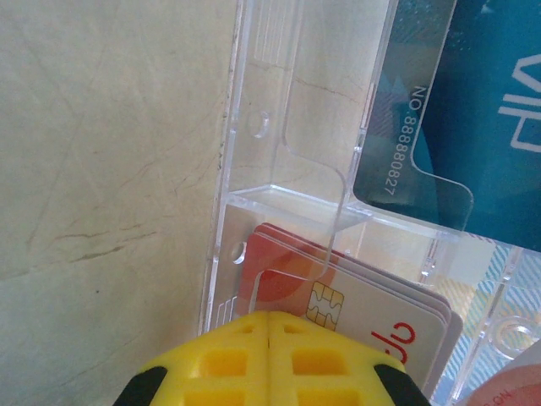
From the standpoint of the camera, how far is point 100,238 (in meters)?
0.06

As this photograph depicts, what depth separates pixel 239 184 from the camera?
0.09 metres

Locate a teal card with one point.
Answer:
(473, 110)

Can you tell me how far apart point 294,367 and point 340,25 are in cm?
10.2

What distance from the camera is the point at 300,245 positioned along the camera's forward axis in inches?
3.49

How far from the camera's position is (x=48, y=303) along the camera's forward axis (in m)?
0.06

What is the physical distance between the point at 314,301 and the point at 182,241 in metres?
0.04

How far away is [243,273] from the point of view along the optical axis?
0.10m

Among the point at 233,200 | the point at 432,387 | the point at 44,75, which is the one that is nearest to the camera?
the point at 44,75

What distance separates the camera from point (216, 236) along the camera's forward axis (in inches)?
3.55

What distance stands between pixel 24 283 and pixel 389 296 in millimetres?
71

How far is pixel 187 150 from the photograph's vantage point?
7.3 centimetres

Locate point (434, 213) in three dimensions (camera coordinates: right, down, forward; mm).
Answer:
(45, 3, 87)

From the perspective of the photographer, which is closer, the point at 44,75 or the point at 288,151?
the point at 44,75

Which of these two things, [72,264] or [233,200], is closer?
[72,264]

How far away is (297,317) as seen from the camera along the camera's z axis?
84 mm

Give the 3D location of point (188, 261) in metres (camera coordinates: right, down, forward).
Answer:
(-0.020, 0.015, 0.085)

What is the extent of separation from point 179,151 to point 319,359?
0.05 metres
